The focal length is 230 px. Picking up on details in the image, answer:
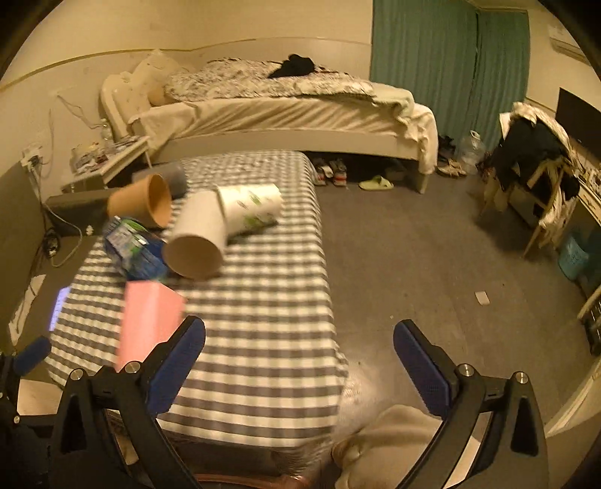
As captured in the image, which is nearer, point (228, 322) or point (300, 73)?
point (228, 322)

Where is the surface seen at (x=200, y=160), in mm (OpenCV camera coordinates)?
(-257, -236, 519)

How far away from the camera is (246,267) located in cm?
27.6

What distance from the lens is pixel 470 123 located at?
89.13 inches

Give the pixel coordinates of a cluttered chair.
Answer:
[533, 165]

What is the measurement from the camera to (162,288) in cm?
17.7

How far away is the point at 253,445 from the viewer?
5.45 inches

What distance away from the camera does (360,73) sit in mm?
2025

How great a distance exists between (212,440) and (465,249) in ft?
4.51

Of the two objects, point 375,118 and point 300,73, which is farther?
point 300,73

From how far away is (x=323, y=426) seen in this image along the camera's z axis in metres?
0.15

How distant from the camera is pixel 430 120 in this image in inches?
42.85

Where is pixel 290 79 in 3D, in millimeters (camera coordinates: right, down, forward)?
(-58, -1040, 1114)

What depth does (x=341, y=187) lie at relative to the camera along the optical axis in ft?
4.69

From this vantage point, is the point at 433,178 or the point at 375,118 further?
the point at 433,178

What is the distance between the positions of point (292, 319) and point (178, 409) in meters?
0.15

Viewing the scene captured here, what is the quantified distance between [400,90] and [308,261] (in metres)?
1.47

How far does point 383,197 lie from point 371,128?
0.44m
